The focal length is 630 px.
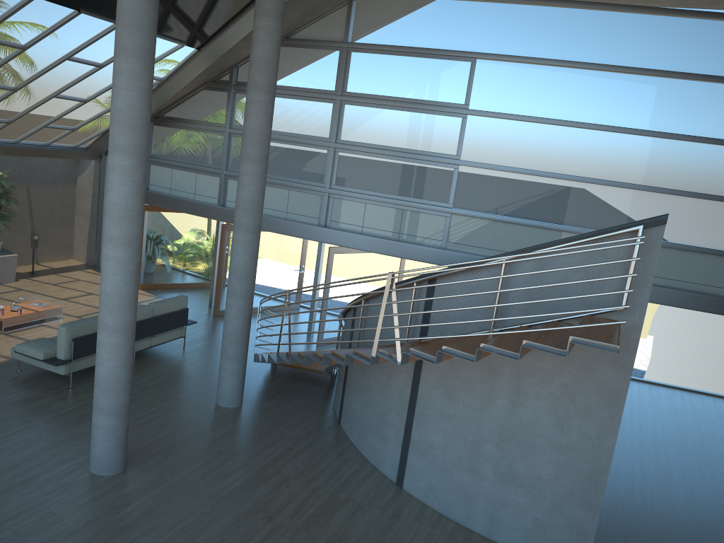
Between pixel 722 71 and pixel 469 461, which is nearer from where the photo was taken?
pixel 469 461

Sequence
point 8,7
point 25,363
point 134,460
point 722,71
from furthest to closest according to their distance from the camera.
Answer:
point 722,71 > point 25,363 > point 8,7 > point 134,460

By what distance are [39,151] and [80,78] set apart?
11.3ft

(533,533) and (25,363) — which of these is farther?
(25,363)

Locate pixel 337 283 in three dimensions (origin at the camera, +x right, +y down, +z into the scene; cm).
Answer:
(-48, 24, 1222)

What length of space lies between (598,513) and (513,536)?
0.92 m

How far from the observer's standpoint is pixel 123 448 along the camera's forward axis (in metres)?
6.89

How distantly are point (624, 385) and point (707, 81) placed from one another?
6.76 metres

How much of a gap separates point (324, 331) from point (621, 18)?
7767 millimetres

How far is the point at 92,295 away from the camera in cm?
1355

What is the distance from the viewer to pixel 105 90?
11886 mm

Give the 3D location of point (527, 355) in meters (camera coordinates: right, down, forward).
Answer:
(1.65, 0.83, 6.24)

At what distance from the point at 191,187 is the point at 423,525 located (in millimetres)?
9573

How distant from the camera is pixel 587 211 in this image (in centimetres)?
1087

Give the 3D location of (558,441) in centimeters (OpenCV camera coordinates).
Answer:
(194, 167, 616)

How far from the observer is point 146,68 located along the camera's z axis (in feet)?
20.0

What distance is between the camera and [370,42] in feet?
38.1

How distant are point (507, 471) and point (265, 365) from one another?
537 cm

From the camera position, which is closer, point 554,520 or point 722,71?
point 554,520

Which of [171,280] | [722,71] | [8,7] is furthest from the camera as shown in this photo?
[171,280]

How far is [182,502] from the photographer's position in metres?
6.53

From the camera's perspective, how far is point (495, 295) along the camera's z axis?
640 cm

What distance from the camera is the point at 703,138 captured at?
33.6 feet
